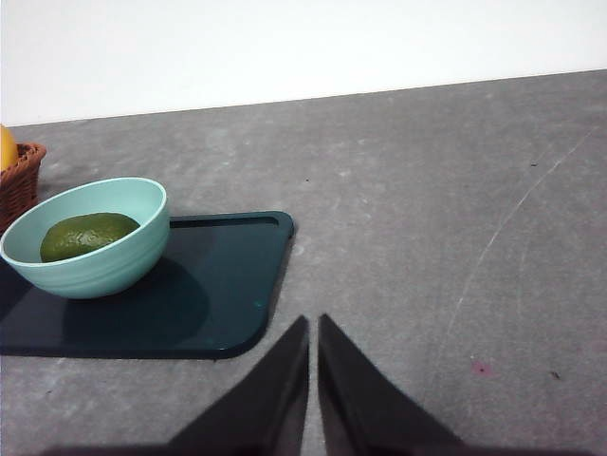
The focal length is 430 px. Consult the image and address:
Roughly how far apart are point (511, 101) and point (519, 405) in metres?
0.464

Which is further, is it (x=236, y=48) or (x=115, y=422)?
(x=236, y=48)

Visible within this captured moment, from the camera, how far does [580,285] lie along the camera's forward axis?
28.1 centimetres

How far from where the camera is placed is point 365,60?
2.173 feet

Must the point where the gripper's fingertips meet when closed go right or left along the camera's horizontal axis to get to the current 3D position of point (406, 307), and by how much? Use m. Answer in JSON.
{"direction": "right", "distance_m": 0.063}

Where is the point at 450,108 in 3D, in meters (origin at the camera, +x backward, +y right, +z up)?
(-0.579, 0.188, 0.159)

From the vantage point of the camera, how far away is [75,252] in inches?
12.11

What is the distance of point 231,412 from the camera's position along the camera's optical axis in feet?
0.245

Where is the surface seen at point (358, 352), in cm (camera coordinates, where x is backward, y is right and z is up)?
(-9.8, 1.1, -2.9)

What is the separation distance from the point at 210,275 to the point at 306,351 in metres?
0.246

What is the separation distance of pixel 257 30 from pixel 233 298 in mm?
495

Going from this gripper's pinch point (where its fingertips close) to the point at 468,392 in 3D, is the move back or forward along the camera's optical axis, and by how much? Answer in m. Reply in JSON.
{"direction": "forward", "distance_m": 0.104}

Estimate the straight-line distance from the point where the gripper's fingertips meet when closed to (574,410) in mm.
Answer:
168

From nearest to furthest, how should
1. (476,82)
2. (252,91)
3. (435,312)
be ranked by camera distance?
(435,312), (476,82), (252,91)

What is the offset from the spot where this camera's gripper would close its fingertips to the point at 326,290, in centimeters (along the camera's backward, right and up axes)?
(-18.6, 1.0, -1.6)

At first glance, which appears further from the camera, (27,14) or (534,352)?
(27,14)

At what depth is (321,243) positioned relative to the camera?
35.9cm

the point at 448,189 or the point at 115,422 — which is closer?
the point at 115,422

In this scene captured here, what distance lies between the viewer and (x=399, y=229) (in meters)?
0.361

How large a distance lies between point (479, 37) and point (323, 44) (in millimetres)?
228

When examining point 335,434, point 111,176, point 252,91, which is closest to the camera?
point 335,434

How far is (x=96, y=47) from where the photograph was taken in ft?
2.299

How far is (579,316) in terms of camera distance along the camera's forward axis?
0.851ft

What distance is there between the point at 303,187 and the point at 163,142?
0.279 metres

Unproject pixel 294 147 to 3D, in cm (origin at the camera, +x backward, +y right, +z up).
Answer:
(-53.9, -2.1, 10.0)

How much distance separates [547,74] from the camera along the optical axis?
64.2 centimetres

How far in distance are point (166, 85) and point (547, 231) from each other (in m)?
0.625
